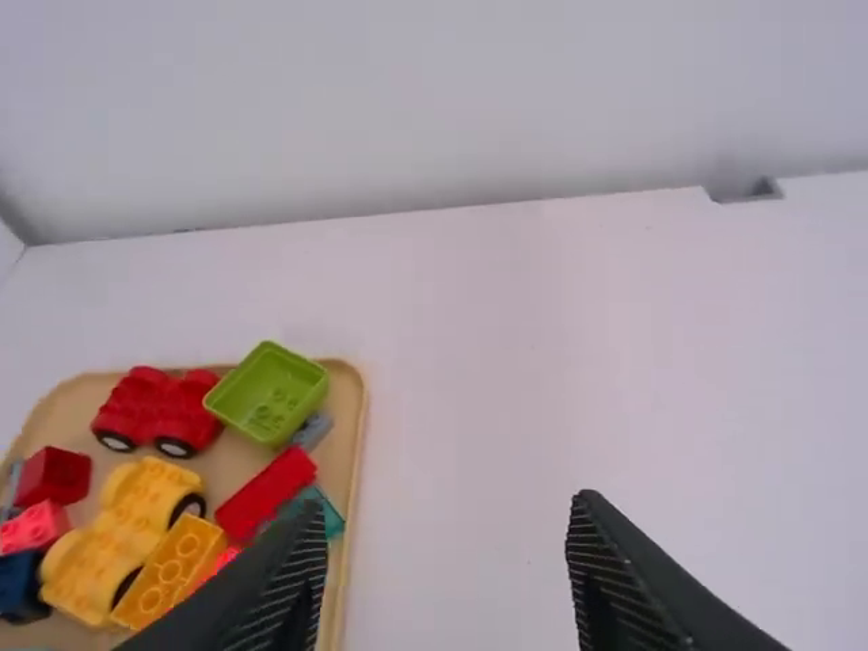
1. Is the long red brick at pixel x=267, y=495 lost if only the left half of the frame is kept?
No
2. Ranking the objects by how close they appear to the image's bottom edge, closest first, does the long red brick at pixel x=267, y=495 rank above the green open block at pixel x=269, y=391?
Yes
